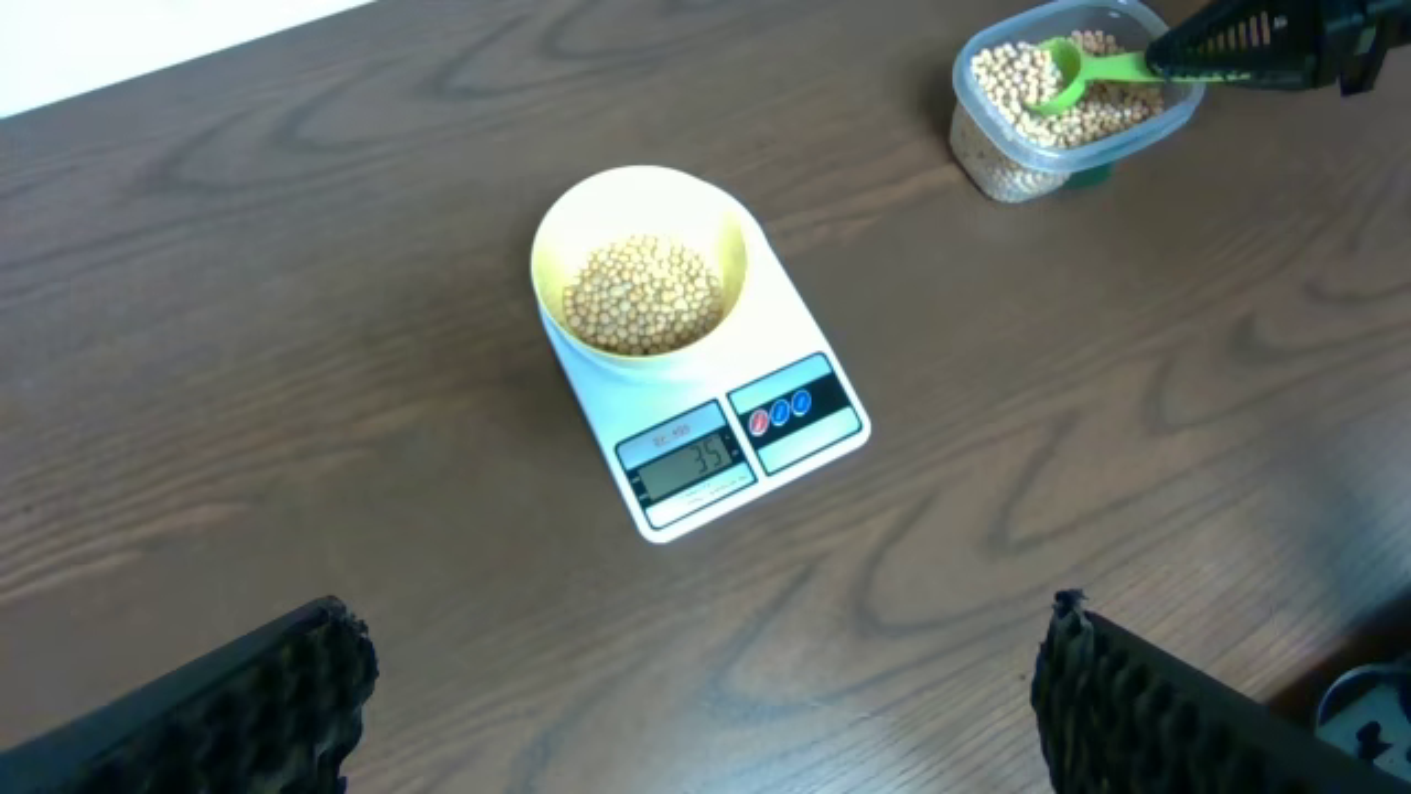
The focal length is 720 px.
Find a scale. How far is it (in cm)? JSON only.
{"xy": [728, 415], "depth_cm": 42.4}
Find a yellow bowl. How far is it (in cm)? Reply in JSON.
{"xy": [640, 199], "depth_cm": 41.6}
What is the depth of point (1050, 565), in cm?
42.2
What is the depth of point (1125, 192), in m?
0.522
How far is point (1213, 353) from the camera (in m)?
0.478
